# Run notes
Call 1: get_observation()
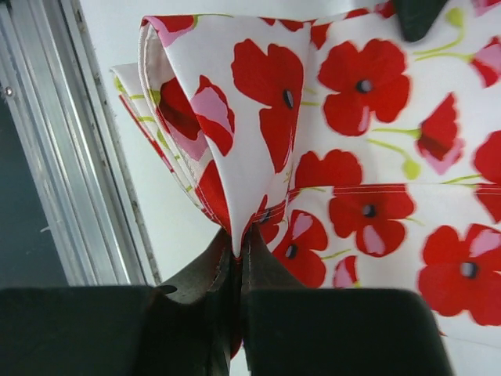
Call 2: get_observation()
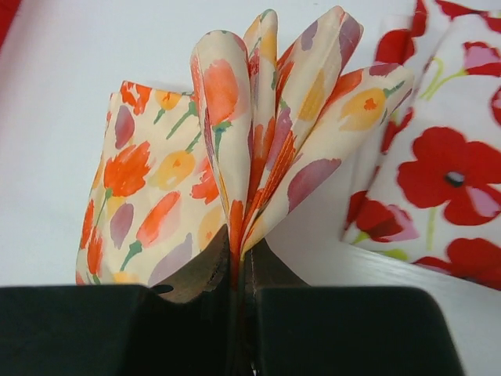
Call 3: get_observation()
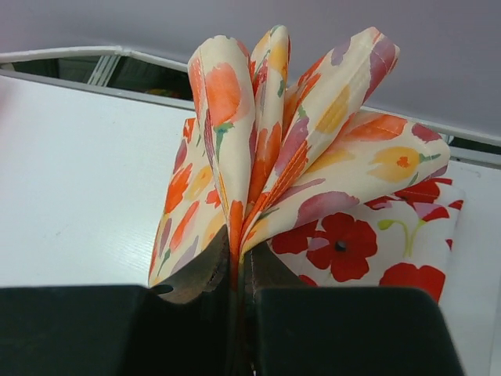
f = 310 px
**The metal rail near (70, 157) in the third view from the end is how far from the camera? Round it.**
Approximately 0.32 meters.

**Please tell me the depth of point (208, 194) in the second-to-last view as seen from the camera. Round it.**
Somewhere near 0.19 meters.

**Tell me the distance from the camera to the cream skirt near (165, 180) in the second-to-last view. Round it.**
About 0.20 meters from the camera.

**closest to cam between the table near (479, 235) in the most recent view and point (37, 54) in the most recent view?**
The table near (479, 235) in the most recent view is closer.

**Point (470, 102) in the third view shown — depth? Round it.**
Depth: 0.28 meters.

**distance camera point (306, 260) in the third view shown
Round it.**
About 0.28 meters from the camera.

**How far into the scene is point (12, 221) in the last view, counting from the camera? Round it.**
Roughly 0.39 meters.

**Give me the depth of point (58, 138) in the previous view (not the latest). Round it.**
Point (58, 138) in the previous view (not the latest) sits about 0.31 meters away.

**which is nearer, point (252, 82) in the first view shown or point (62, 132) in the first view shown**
That's point (252, 82) in the first view shown.

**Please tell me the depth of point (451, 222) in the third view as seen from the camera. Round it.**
Depth: 0.26 meters.

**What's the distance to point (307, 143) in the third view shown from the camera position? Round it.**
Maybe 0.11 meters.

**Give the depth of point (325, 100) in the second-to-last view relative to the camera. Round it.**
Depth: 0.12 meters.

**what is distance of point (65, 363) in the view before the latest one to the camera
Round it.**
0.03 meters, roughly.

